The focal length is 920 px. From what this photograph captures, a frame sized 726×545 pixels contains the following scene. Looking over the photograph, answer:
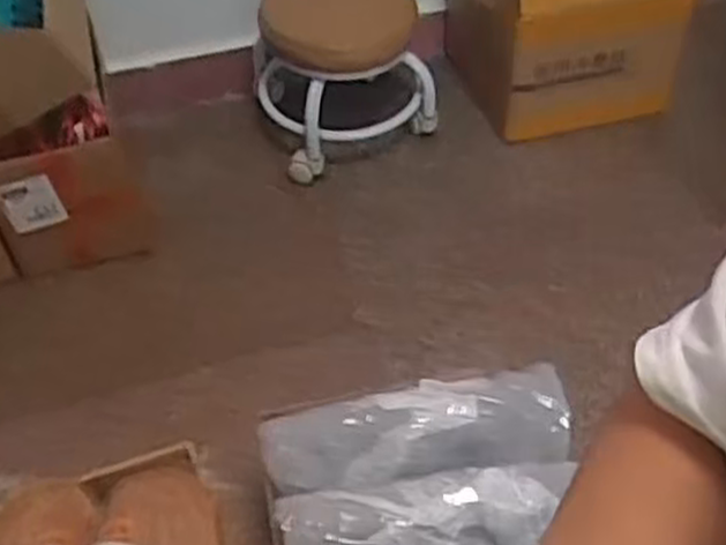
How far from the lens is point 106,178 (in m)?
1.453

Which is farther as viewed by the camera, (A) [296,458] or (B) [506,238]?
(B) [506,238]

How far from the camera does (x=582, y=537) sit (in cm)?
41.9

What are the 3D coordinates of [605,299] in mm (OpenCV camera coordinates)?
(393, 45, 1462)

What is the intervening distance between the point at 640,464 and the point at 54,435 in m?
1.069

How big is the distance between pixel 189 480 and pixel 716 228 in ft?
3.339

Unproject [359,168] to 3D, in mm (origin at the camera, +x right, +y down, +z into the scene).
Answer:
(-3, -197, 1754)

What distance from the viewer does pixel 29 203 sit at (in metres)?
1.432

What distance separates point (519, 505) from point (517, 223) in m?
0.788

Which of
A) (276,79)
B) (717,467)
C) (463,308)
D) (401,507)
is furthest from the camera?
(276,79)

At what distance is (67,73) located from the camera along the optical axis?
1.368 metres

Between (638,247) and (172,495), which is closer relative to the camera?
(172,495)

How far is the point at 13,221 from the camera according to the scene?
1.452m

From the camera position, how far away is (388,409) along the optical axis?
1.002 metres

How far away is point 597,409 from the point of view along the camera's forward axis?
1289mm

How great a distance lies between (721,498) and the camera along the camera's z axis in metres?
0.410

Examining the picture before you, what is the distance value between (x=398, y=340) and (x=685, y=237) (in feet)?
1.787

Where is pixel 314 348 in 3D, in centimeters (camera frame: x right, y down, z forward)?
(-7.0, 11.5, 139.2)

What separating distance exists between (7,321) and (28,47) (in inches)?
19.11

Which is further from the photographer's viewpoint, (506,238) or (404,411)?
(506,238)

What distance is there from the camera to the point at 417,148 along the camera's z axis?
1.793 metres

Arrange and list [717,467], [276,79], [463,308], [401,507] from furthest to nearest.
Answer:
[276,79], [463,308], [401,507], [717,467]

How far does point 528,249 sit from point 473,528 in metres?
0.713
